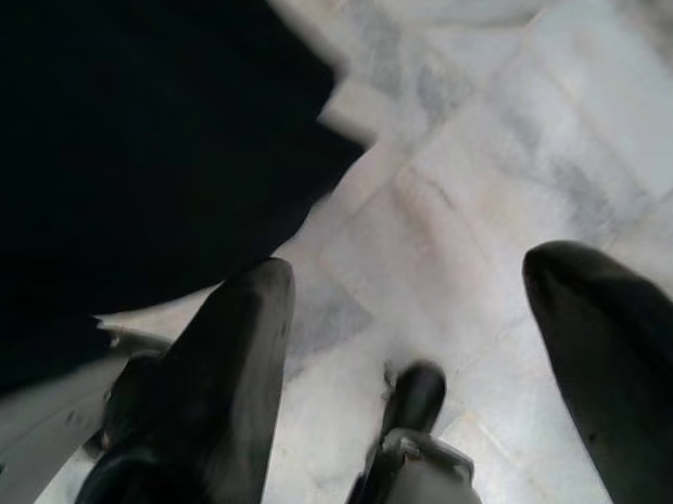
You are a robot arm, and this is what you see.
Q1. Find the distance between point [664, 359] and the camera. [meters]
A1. That's 0.061 m.

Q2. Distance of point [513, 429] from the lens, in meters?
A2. Around 0.594 m.

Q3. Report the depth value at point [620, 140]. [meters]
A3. 0.603 m.

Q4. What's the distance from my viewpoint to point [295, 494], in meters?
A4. I'd say 0.648 m.

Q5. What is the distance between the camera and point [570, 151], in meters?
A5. It's roughly 0.614 m from the lens.

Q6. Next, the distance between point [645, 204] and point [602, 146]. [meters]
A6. ~0.096 m

